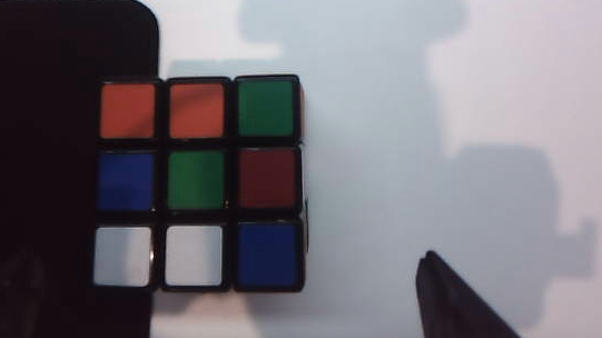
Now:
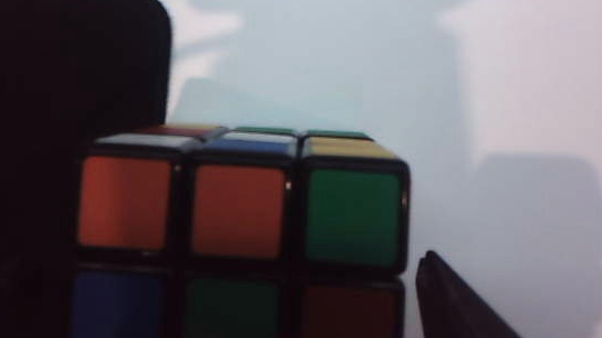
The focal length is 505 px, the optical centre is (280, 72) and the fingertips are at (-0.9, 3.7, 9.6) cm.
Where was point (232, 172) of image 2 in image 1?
[192, 88]
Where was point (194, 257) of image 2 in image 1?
[170, 141]
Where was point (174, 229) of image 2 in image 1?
[158, 125]
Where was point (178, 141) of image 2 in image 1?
[161, 78]
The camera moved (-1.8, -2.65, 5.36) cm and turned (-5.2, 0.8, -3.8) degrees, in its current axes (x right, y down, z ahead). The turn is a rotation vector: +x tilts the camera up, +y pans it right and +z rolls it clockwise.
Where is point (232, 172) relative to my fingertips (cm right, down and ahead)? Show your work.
Match in image 1: (192, 88)
Lens distortion: small
Corrected for the turn = (192, 88) rotated by (5.2, -0.8, 3.8) degrees = (185, 36)
Parallax in y = 36 − 172 = -136 px
Pixels from centre = 36 − 72 = -36 px
Depth = (focal length × move down − pixels from centre × move ahead) ÷ parallax = (505 × (-2.65) − (-36) × 5.36) ÷ (-136) = (-1338.25 − (-192.96)) ÷ (-136) = -1145.29 ÷ (-136) = 8.4 cm
Right of the camera = (x − centre x) × depth ÷ focal length = (232 − 280) × 8.4 ÷ 505 = -0.8 cm
Down from the camera = (y − centre y) × depth ÷ focal length = (172 − 72) × 8.4 ÷ 505 = 1.7 cm
From the fingertips = (right, down, depth) − fingertips = (-0.8, 1.7, 8.4) − (-0.9, 3.7, 9.6) = (0.1, -2.0, -1.2) cm
Between the fingers? no
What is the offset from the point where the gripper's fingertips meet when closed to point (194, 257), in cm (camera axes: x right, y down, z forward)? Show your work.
Match in image 1: (170, 141)
Lens distortion: small
Corrected for the turn = (170, 141) rotated by (5.2, -0.8, 3.8) degrees = (161, 87)
Parallax in y = 87 − 257 = -170 px
Pixels from centre = 87 − 72 = 15 px
Depth = (focal length × move down − pixels from centre × move ahead) ÷ parallax = (505 × (-2.65) − 15 × 5.36) ÷ (-170) = (-1338.25 − 80.4) ÷ (-170) = -1418.65 ÷ (-170) = 8.3 cm
Right of the camera = (x − centre x) × depth ÷ focal length = (194 − 280) × 8.3 ÷ 505 = -1.4 cm
Down from the camera = (y − centre y) × depth ÷ focal length = (257 − 72) × 8.3 ÷ 505 = 3.0 cm
From the fingertips = (right, down, depth) − fingertips = (-1.4, 3.0, 8.3) − (-0.9, 3.7, 9.6) = (-0.5, -0.7, -1.3) cm
Between the fingers? maybe
